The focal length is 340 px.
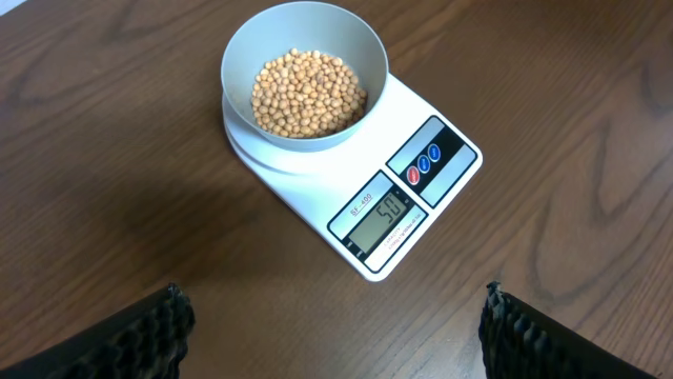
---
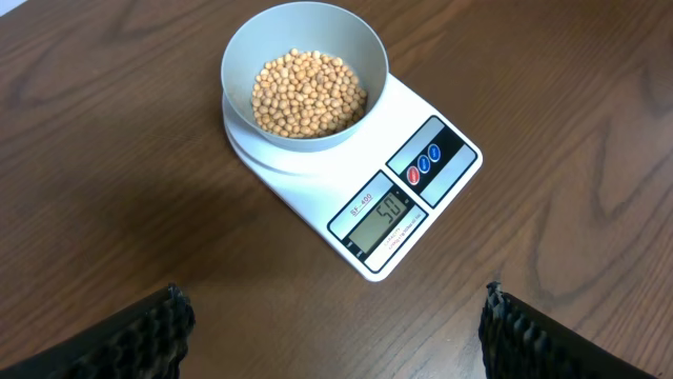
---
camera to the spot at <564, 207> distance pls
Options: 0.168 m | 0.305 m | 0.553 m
0.305 m
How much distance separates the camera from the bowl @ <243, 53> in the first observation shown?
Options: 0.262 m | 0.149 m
0.262 m
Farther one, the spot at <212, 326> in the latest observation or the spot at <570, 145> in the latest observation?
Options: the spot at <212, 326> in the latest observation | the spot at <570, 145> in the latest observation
the spot at <570, 145> in the latest observation
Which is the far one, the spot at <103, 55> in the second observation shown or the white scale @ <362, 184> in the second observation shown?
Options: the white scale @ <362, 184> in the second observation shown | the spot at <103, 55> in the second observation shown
the spot at <103, 55> in the second observation shown
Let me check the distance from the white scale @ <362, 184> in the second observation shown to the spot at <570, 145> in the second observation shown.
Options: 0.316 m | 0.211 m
0.211 m
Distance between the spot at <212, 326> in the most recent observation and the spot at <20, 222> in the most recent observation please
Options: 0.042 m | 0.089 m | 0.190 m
0.190 m
